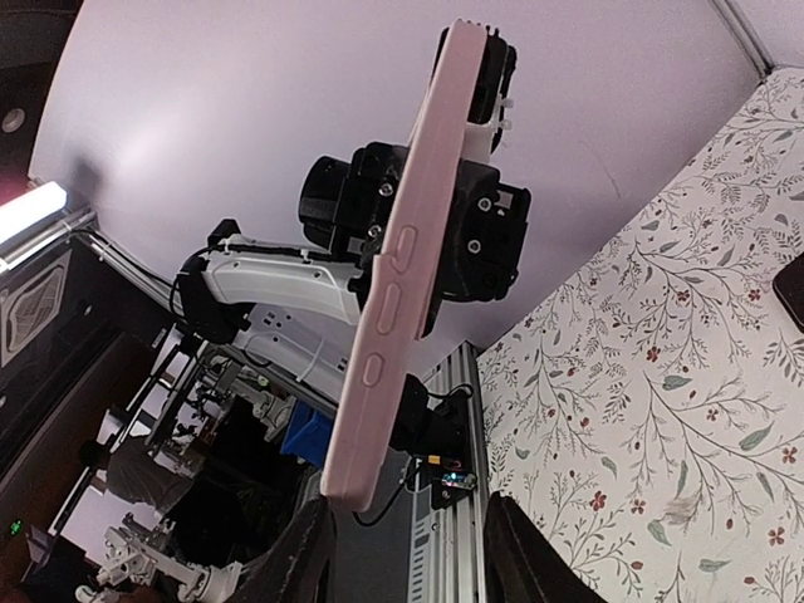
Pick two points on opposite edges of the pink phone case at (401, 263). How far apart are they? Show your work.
Physical size ≈ 1.4 cm
Endpoints: (375, 257), (434, 272)
Size in the image = √((434 − 375)² + (272 − 257)²) = 61 px
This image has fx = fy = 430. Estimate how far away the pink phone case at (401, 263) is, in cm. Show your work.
Depth = focal length × physical size ÷ size in the image = 430 × 1.4 ÷ 61 = 9.9 cm
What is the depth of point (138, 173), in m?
0.632
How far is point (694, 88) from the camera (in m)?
0.511
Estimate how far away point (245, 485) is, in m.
3.042
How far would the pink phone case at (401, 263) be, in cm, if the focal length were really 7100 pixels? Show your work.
Depth = focal length × physical size ÷ size in the image = 7100 × 1.4 ÷ 61 = 163.0 cm
